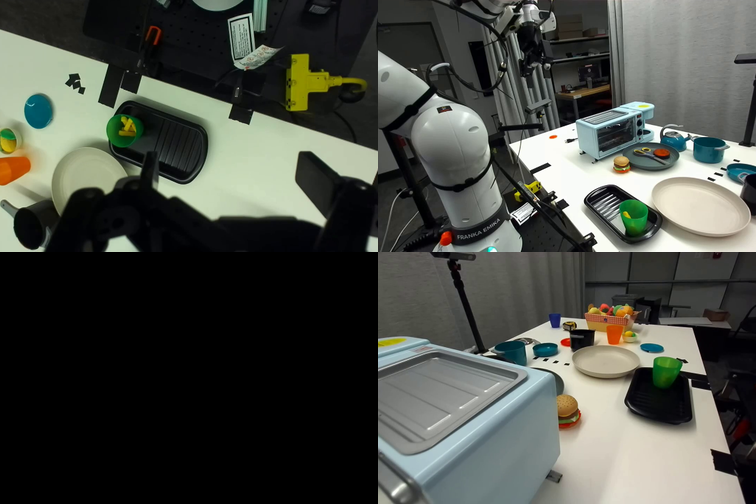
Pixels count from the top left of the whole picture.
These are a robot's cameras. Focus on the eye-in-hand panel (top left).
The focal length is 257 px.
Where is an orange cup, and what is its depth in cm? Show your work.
Pixel: (9, 170)
Opposite edges: (8, 157), (11, 181)
Apparent size = sqrt((11 - 8)**2 + (181 - 157)**2) = 24 px
Real size ~ 6.9 cm
Depth = focal length * real size / apparent size = 257 * 6.9 / 24 = 73.9 cm
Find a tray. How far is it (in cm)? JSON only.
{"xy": [181, 143], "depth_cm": 63.7}
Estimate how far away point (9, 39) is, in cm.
75.8
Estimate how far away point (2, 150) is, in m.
0.740
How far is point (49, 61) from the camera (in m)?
0.729
